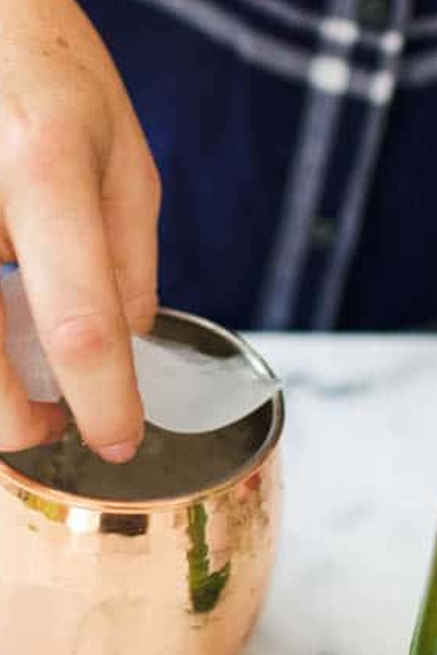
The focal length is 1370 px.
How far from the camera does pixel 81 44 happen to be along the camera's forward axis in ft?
1.58

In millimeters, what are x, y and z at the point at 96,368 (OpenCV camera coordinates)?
(-38, 13, 425)

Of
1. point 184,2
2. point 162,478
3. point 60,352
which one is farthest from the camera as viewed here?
point 184,2

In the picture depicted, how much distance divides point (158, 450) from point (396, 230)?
0.39m

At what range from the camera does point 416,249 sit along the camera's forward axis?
34.7 inches

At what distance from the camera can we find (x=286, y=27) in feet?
2.55

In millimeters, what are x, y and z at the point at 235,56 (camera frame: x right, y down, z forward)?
(10, -157, 788)

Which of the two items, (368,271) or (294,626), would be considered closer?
(294,626)

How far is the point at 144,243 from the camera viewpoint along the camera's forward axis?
483 mm

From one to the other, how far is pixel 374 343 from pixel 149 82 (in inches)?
8.4

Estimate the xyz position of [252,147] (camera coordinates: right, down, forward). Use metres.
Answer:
(0.02, -0.11, 0.82)

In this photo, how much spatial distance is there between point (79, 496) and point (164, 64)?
0.40m

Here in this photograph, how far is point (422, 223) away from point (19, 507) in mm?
472

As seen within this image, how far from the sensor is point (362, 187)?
82 centimetres

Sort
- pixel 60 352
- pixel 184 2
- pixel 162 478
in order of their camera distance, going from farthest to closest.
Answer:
pixel 184 2, pixel 162 478, pixel 60 352

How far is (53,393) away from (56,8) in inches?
5.5

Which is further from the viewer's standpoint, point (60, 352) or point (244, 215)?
point (244, 215)

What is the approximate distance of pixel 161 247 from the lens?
2.89 ft

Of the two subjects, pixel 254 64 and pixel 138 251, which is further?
pixel 254 64

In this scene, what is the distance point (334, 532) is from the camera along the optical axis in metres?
0.63

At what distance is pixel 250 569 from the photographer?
0.49 m

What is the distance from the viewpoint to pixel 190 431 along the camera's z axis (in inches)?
19.8

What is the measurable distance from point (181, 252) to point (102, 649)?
16.7 inches
